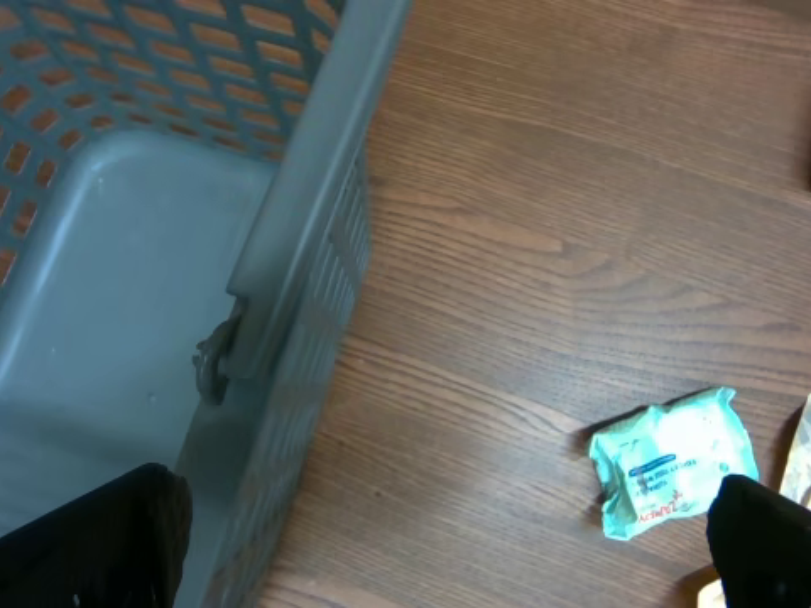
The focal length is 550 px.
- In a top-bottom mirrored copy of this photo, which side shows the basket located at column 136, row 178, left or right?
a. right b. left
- b. left
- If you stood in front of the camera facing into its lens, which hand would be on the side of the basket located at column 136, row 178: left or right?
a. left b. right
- b. right
